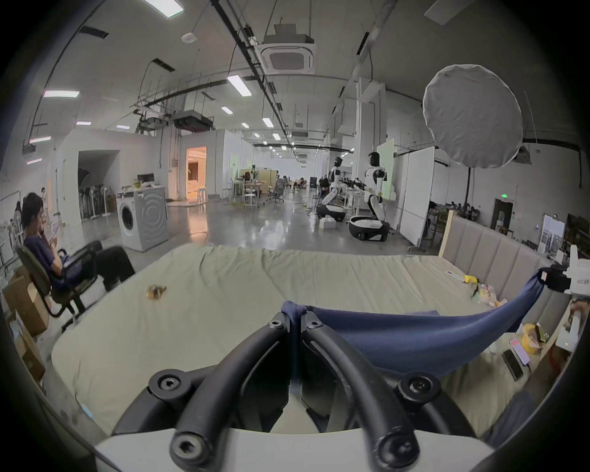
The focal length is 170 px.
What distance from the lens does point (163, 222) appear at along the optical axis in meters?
2.086

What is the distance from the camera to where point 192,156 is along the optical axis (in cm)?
597.6

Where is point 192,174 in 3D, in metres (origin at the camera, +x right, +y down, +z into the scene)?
(-4.252, -2.584, 6.158)

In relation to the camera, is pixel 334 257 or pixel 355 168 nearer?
pixel 334 257

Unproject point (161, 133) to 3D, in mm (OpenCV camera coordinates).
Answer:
(-5419, -4207, 4928)

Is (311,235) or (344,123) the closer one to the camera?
(311,235)

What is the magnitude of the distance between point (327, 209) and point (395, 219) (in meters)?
1.590

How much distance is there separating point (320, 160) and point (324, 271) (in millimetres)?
6869

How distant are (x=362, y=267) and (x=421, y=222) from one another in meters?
2.336

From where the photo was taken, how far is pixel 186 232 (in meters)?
2.781

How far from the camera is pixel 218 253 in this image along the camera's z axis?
38.28 inches

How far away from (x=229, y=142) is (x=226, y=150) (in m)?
0.405

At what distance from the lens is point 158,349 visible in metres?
0.321

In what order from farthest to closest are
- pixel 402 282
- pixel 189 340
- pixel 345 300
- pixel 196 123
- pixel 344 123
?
pixel 344 123 > pixel 196 123 > pixel 402 282 > pixel 345 300 > pixel 189 340

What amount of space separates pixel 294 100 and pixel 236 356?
26.521ft

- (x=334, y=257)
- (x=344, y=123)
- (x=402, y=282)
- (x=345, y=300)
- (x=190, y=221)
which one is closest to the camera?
(x=345, y=300)

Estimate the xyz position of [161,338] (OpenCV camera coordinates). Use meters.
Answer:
(-0.394, 0.301, 0.361)

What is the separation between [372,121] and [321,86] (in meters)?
2.287

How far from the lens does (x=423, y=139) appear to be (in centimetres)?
543.2

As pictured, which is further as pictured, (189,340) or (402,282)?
(402,282)

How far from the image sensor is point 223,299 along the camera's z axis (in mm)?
589

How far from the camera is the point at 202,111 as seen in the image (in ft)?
16.898

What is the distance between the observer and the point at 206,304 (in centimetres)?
54.6
